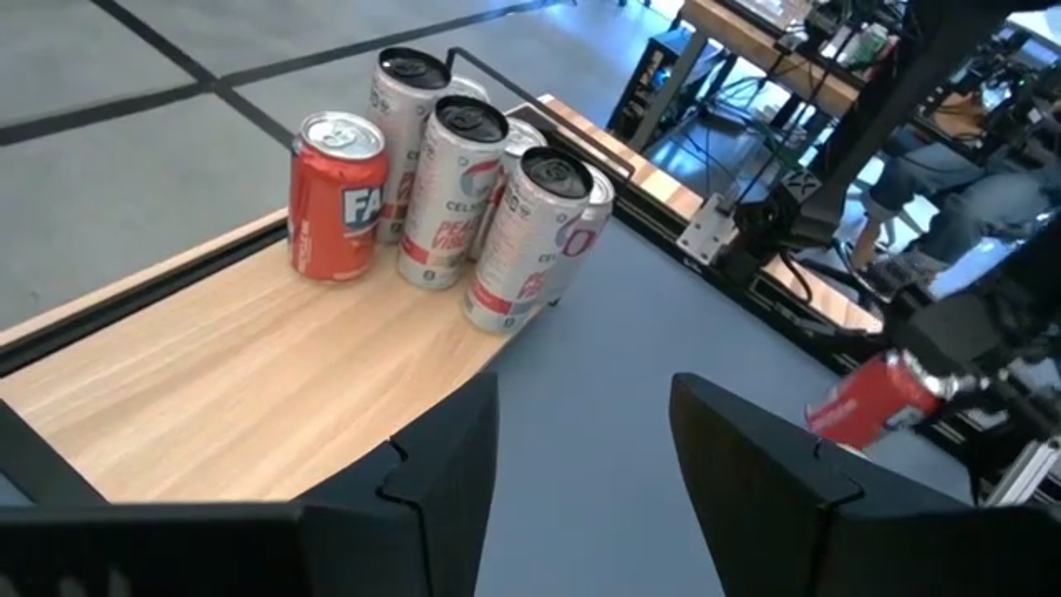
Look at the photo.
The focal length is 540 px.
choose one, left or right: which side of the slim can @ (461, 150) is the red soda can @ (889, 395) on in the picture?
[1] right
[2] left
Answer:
[1] right
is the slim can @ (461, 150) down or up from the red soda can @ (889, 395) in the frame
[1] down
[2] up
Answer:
[2] up
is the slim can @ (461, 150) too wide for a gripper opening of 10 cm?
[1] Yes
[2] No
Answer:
[2] No
